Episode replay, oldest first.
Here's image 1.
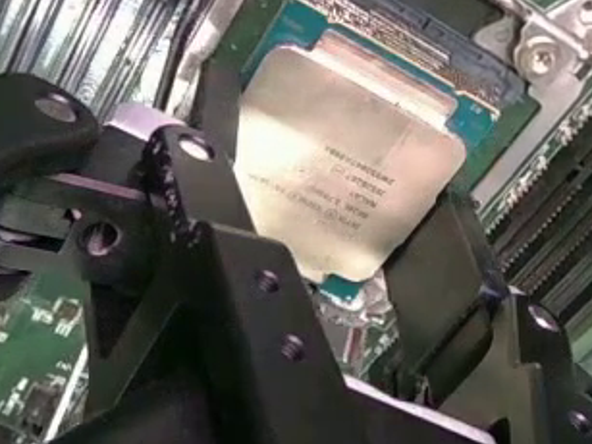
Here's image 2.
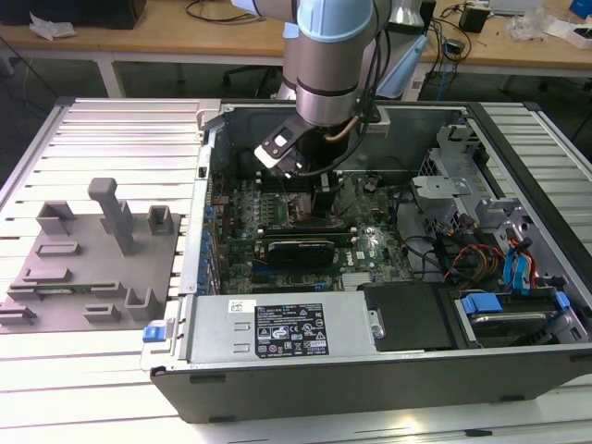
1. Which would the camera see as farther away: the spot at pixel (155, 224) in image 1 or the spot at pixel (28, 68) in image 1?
the spot at pixel (28, 68) in image 1
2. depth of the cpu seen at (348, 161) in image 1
about 143mm
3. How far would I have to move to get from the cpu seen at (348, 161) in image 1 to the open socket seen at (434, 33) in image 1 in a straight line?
about 34mm
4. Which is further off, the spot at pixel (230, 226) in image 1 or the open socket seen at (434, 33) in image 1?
the open socket seen at (434, 33) in image 1
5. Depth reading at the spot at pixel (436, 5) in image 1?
about 152mm
